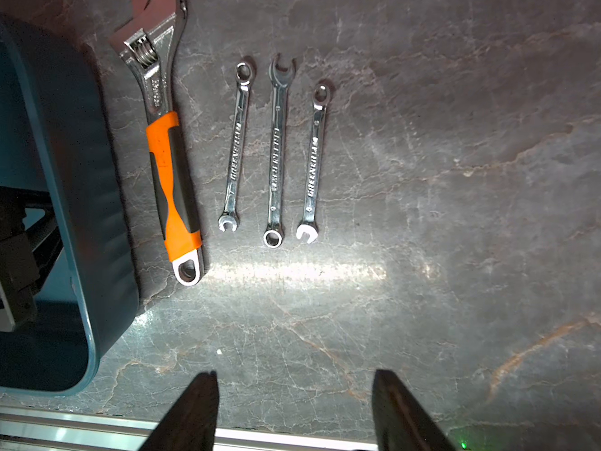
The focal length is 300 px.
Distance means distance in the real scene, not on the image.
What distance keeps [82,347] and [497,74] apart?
361 mm

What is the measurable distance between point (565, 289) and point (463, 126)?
121 millimetres

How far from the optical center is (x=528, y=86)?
176mm

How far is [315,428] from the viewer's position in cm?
27.1

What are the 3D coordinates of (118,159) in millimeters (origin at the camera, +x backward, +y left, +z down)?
(-230, 142, -48)

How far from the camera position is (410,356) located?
0.236 meters

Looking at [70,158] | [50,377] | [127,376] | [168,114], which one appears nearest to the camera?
[70,158]

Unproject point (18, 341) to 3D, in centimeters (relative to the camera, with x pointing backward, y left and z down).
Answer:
(-26.1, 24.8, 9.5)

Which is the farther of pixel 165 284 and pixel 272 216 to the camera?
pixel 165 284

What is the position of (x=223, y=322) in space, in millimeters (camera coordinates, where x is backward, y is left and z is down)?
(-256, 65, 76)

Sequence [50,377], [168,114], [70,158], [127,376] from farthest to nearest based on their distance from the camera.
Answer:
[127,376], [50,377], [168,114], [70,158]

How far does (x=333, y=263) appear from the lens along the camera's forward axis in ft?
0.738

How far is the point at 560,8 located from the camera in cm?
16.4

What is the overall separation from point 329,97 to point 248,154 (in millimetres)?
65

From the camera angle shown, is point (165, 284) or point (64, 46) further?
point (165, 284)

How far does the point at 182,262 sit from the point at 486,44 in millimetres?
240

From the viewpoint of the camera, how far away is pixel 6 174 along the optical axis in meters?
0.248

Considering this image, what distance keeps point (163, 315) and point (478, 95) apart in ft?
0.919

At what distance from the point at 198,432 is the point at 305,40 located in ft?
0.634

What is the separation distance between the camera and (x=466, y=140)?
0.189 m

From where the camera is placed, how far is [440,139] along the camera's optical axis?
191 mm

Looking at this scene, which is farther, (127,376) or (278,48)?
(127,376)

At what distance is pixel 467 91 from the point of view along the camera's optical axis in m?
0.182
